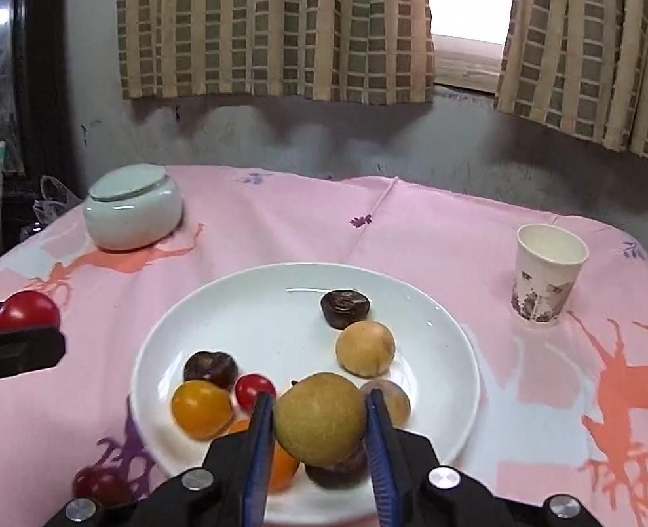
1. How far is the spot at [306, 501] from me, looking through this camera in m?
0.208 meters
2. How far off is the spot at [537, 280] from the plate at [433, 332] in m?
0.106 meters
3. What's the spatial distance between the tomato at [27, 311] and the tan round fruit at [320, 415] in m?
0.129 meters
4. I'd like to know the distance between the spot at [194, 169] and the spot at [177, 91]. Report lengths in m.
0.483 meters
5. Which is the more faraway one, the spot at [213, 159] or the tomato at [27, 311]?
the spot at [213, 159]
